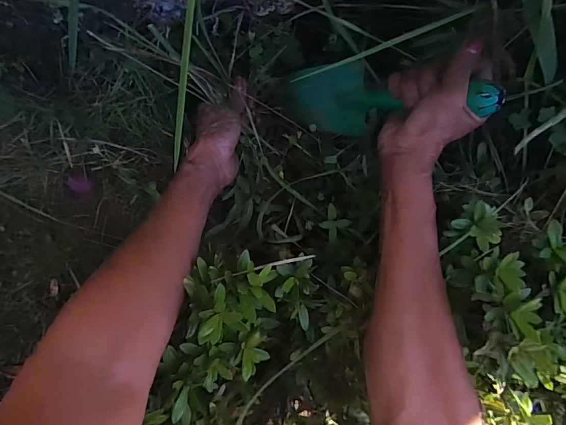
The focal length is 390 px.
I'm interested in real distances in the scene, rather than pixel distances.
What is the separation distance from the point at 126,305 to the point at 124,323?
1.2cm

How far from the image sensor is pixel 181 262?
288 mm

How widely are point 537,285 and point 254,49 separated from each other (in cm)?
31.4

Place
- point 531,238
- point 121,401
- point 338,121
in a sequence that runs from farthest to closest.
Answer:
1. point 338,121
2. point 531,238
3. point 121,401

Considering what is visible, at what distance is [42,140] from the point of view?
37.0cm

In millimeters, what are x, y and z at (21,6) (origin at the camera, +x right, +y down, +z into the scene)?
(-201, -158, 289)

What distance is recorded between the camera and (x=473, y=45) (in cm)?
30.2

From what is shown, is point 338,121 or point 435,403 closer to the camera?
point 435,403

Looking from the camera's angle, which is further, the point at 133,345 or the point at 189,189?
the point at 189,189

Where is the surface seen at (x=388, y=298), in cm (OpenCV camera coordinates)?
(7.7, 6.3, 28.9)

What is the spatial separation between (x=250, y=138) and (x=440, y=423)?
0.946ft

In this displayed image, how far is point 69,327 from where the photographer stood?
220 mm

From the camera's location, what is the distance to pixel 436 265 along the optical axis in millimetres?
298

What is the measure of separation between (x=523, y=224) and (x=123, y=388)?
318mm

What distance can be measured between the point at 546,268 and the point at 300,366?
0.757 ft

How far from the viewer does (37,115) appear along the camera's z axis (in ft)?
1.174

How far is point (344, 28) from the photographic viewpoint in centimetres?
34.8

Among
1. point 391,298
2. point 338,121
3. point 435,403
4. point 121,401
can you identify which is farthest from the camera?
point 338,121

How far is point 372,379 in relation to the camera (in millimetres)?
275

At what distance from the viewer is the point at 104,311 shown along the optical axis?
234 millimetres

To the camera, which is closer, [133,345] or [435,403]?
[133,345]

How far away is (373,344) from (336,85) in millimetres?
257

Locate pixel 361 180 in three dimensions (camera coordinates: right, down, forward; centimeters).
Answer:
(7.9, -3.3, 39.9)
